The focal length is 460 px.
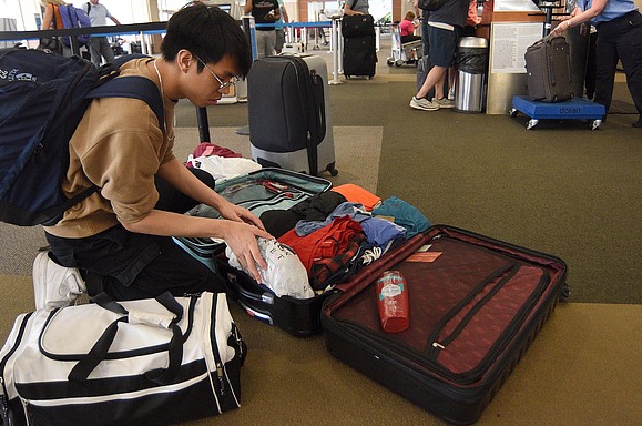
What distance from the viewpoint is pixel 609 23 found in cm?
397

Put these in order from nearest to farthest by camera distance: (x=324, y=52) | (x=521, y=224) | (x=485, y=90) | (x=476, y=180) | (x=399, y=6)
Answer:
(x=521, y=224), (x=476, y=180), (x=485, y=90), (x=324, y=52), (x=399, y=6)

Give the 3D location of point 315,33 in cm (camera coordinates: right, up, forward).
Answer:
(-23, 785, 1967)

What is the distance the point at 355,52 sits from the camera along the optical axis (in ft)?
26.9

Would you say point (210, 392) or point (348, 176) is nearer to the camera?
point (210, 392)

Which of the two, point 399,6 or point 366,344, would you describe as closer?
point 366,344

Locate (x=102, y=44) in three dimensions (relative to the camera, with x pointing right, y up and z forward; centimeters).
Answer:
(-297, 229, 621)

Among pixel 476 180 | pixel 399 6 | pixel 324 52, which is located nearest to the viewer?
pixel 476 180

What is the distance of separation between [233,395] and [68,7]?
5495 millimetres

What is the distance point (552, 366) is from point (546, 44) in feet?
11.2

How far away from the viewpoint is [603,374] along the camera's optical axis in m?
1.35

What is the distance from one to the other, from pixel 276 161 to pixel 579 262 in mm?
1669

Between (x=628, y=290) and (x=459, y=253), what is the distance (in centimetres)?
65

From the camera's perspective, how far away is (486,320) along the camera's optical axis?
4.48 ft

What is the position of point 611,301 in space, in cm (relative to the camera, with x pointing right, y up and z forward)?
(105, -32, 166)

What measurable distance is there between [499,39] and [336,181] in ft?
8.99

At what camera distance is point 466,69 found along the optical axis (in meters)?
4.85

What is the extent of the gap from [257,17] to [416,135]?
3178mm

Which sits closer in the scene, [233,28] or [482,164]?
[233,28]

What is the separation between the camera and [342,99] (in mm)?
6326

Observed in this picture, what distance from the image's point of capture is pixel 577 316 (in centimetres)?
158

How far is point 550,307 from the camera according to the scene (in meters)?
1.50

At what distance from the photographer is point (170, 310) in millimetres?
1278
